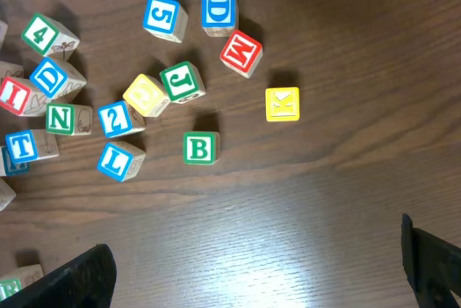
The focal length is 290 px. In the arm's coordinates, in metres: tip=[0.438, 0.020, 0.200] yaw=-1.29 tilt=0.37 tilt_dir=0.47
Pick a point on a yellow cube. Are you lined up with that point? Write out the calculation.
Yellow cube: at (283, 97)
Going straight down, the gripper lands at: (265, 177)
Offset right in the picture ~ 0.015 m
Offset up in the picture ~ 0.079 m
Picture right, in the arm's axes = (cos(yaw), sin(yaw)) = (cos(-1.29), sin(-1.29)) = (0.277, -0.961)
Picture up, in the arm's axes = (-sin(yaw), cos(yaw)) = (0.961, 0.277)
Move = offset right * picture right + offset up * picture up = 0.015 * (0.277, -0.961) + 0.079 * (0.961, 0.277) = (0.080, 0.007) m
New position = tip + move = (0.438, 0.020) + (0.080, 0.007) = (0.518, 0.027) m
Length of the move = sqrt(0.080**2 + 0.007**2) = 0.080 m
Lined up (within 0.02 m)? 0.080 >= 0.02, so no
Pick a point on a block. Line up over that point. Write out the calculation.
Block: at (121, 161)
Going straight down, the gripper lands at: (265, 177)
Offset right in the picture ~ -0.142 m
Offset up in the picture ~ 0.018 m
Picture right, in the arm's axes = (cos(yaw), sin(yaw)) = (cos(-1.29), sin(-1.29)) = (0.277, -0.961)
Picture up, in the arm's axes = (-sin(yaw), cos(yaw)) = (0.961, 0.277)
Move = offset right * picture right + offset up * picture up = -0.142 * (0.277, -0.961) + 0.018 * (0.961, 0.277) = (-0.022, 0.141) m
New position = tip + move = (0.438, 0.020) + (-0.022, 0.141) = (0.416, 0.161) m
Length of the move = sqrt((-0.022)**2 + 0.141**2) = 0.143 m
Lined up to begin with (within 0.02 m)? 0.143 >= 0.02, so no
